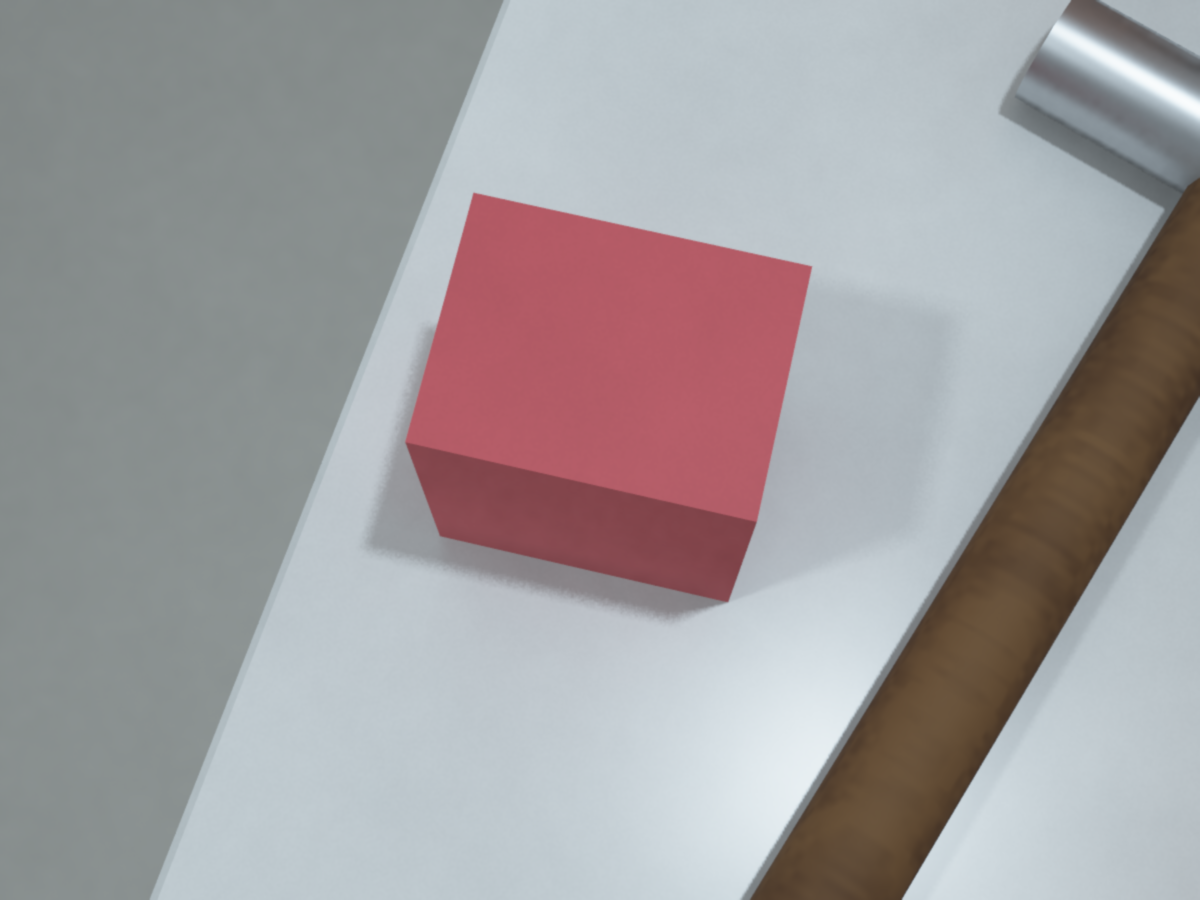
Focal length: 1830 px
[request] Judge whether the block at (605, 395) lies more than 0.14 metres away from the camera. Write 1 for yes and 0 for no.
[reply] 1
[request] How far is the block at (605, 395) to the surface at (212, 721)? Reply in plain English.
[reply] The real-world distance between the block at (605, 395) and the surface at (212, 721) is approximately 0.91 metres.
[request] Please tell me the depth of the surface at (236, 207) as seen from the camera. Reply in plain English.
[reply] In camera coordinates, the surface at (236, 207) has a depth of 1.28 metres.
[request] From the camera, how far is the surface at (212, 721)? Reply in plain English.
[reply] The surface at (212, 721) has a depth from the camera of 1.18 metres.
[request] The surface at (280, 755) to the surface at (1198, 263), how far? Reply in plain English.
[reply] The straight-line distance between the surface at (280, 755) and the surface at (1198, 263) is 0.22 metres.
